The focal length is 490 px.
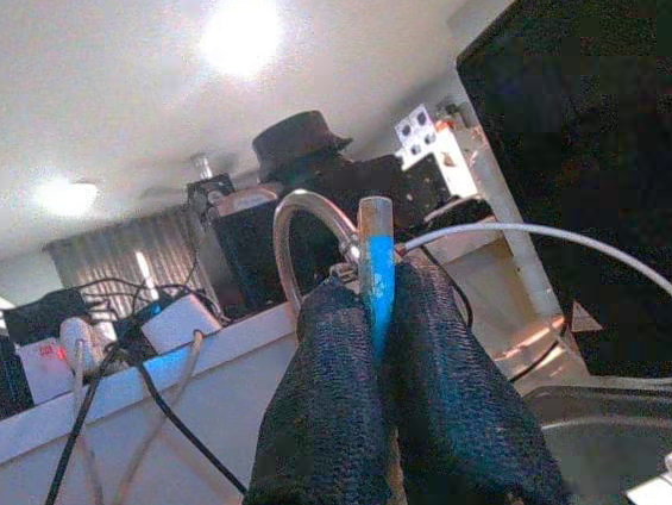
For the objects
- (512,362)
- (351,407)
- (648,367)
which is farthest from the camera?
(512,362)

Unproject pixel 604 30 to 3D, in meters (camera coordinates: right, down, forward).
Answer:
(0.241, -0.199, 0.436)

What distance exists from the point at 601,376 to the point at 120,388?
54.7 centimetres

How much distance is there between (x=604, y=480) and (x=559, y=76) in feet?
1.393

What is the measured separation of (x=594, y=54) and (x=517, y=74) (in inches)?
3.46

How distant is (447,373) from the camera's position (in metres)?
0.065

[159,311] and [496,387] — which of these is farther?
[159,311]

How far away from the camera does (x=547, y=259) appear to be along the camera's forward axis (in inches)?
23.22

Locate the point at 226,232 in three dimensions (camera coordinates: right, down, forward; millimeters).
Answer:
(-150, -26, 664)

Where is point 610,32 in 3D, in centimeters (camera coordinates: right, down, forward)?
(24.5, -19.6, 43.3)

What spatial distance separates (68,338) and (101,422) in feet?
0.298

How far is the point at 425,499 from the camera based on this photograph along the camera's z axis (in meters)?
0.061

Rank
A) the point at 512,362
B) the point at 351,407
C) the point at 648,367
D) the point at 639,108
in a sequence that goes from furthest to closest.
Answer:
the point at 512,362, the point at 648,367, the point at 639,108, the point at 351,407

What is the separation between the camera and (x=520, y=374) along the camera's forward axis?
0.685 metres

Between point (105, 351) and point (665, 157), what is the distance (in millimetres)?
579

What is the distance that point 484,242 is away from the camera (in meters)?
0.702

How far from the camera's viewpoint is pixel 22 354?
1.655 ft

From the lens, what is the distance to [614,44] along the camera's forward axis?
1.425 feet

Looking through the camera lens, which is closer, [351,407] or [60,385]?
[351,407]

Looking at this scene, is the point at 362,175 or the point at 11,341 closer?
the point at 11,341

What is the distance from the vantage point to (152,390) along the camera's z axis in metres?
0.443

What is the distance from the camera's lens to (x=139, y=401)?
0.490 metres
